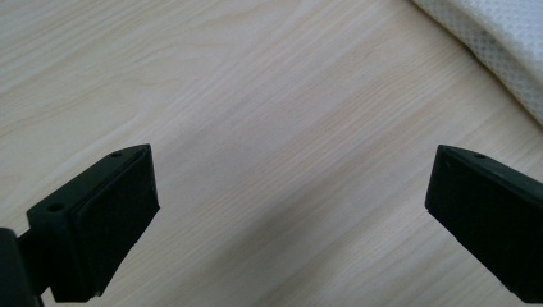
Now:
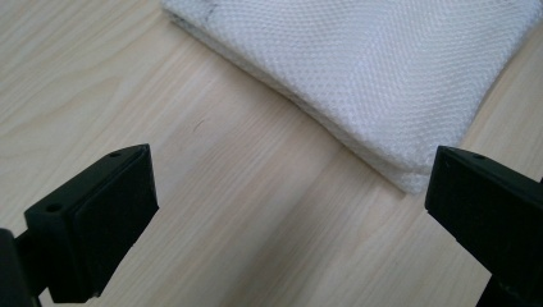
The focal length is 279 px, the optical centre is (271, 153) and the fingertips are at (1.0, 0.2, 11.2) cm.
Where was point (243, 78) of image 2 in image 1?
[420, 18]
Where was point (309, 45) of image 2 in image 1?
out of view
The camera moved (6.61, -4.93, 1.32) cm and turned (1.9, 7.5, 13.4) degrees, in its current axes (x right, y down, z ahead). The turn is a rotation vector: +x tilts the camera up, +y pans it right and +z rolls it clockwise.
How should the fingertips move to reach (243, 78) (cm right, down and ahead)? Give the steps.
Match in image 1: (420, 18)
Lens distortion: small
Corrected for the turn = (420, 18) rotated by (-1.9, -7.5, -13.4) degrees = (343, 11)
Disparity in x = 343 − 243 = 100 px
Pixels from centre = 343 − 271 = 72 px
Depth = (focal length × move right − pixels from centre × move ahead) / disparity = (279 × 6.61 − 72 × 1.32) / 100 = (1844.19 − 95.04) / 100 = 1749.15 / 100 = 17.5 cm
Right of the camera = (x − centre x) × depth / focal length = (243 − 271) × 17.5 / 279 = -1.8 cm
Down from the camera = (y − centre y) × depth / focal length = (78 − 153) × 17.5 / 279 = -4.7 cm
Offset = (right, down, depth) − fingertips = (-1.8, -4.7, 17.5) − (1.0, 0.2, 11.2) = (-2.8, -4.9, 6.3) cm
Would closing now pinch that exact spot? no
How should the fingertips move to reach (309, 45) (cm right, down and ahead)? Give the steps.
Match in image 1: out of view, so can't triangulate
Estimated depth ≈ 16.4 cm
Right of the camera = (x − centre x) × depth / focal length = (309 − 271) × 16.4 / 279 = 2.2 cm
Down from the camera = (y − centre y) × depth / focal length = (45 − 153) × 16.4 / 279 = -6.3 cm
Offset = (right, down, depth) − fingertips = (2.2, -6.3, 16.4) − (1.0, 0.2, 11.2) = (1.2, -6.5, 5.2) cm
Would closing now pinch that exact spot? no
